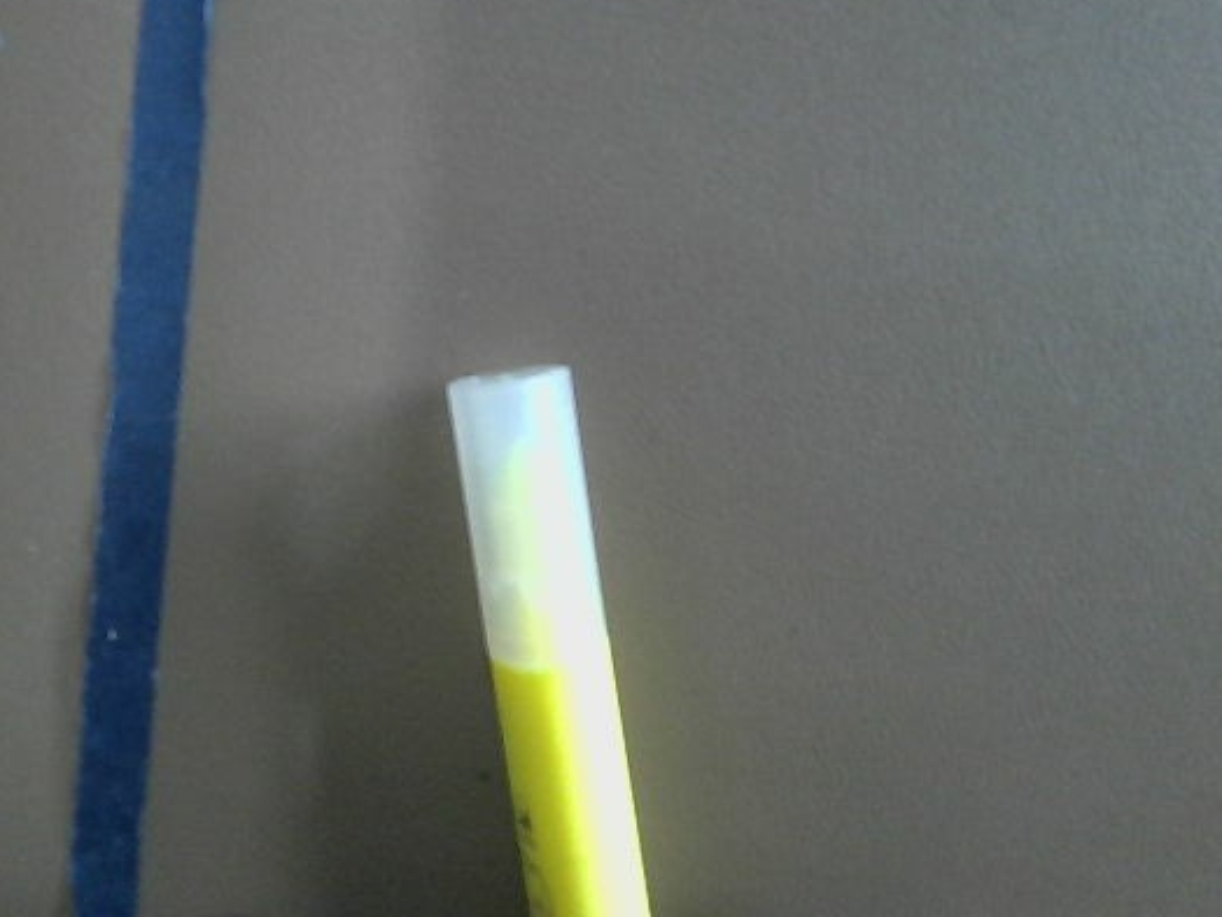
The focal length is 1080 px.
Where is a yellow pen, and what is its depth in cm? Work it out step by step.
Pixel: (514, 416)
Opposite edges: (491, 656), (606, 639)
Span in the image = √((606 − 491)² + (656 − 639)²) = 116 px
Physical span ≈ 1.5 cm
Distance = focal length × physical span / span in the image = 1080 × 1.5 / 116 = 14.0 cm
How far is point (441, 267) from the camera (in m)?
0.143
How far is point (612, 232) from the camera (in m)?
0.141
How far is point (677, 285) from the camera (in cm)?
14.2
